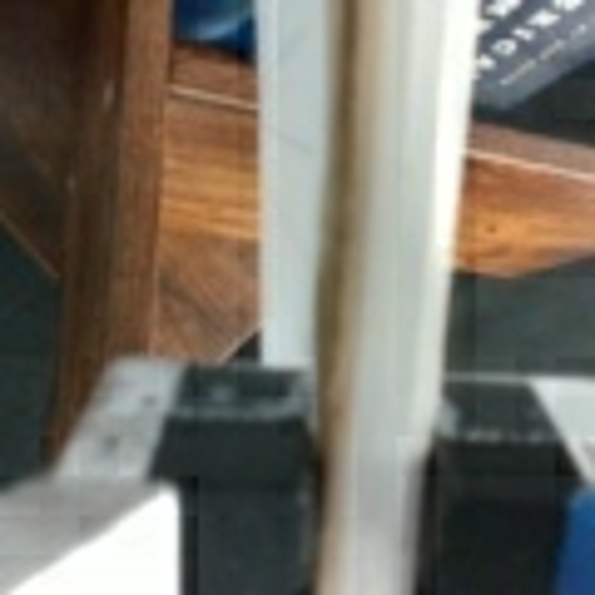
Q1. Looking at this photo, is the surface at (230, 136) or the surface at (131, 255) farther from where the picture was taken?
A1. The surface at (230, 136).

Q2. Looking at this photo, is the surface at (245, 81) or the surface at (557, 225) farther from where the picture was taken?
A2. The surface at (557, 225).

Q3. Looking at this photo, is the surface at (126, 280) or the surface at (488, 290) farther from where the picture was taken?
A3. The surface at (488, 290).

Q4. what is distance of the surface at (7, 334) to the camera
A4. 23.5 inches.

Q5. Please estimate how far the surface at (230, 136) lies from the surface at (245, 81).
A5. 1.0 inches.

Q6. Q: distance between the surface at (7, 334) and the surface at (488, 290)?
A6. 15.1 inches.

